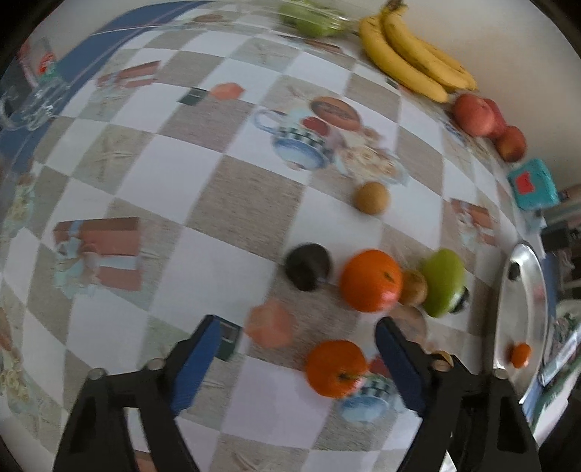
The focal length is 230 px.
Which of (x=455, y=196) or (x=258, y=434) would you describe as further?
(x=455, y=196)

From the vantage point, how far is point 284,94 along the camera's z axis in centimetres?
19.2

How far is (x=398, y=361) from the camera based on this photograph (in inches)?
3.06

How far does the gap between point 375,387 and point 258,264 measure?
12.4cm

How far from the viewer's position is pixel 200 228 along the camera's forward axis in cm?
14.3

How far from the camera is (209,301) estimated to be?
13.2 centimetres

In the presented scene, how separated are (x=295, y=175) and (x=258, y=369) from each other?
138 millimetres

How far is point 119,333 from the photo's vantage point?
11.1 cm

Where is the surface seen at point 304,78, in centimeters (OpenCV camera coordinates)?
(1.4, -16.8, 20.3)

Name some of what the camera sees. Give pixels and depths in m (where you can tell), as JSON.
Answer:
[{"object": "glass mug", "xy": [33, 103]}, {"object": "dark fruit", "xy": [307, 266], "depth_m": 0.129}, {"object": "green mango", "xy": [442, 282], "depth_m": 0.140}, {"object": "mandarin", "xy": [336, 369], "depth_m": 0.109}]

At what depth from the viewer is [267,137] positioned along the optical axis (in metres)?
0.174

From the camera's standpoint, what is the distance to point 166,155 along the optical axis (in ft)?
0.501

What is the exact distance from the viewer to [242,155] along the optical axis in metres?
0.165

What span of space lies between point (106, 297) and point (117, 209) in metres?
0.063

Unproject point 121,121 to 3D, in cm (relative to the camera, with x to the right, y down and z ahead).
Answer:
(-15.7, -11.1, 15.2)

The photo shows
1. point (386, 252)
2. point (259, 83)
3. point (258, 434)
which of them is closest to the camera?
point (258, 434)

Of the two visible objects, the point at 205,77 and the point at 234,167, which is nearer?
the point at 234,167
